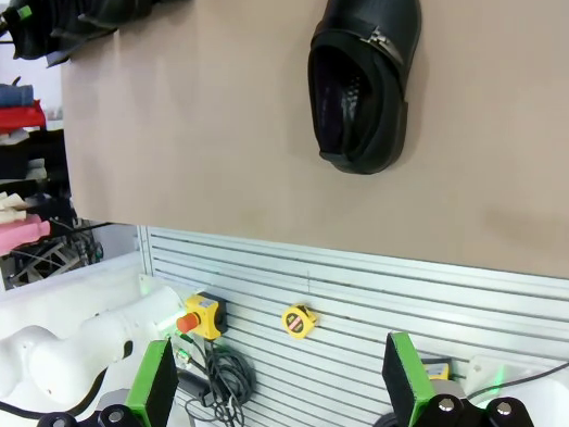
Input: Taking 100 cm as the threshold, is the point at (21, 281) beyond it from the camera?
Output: Yes
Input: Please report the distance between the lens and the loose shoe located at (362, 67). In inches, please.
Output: 12.8 in
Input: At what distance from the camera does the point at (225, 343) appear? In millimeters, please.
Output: 857 mm
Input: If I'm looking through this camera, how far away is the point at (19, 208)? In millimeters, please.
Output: 1516 mm
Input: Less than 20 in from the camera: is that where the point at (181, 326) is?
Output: No
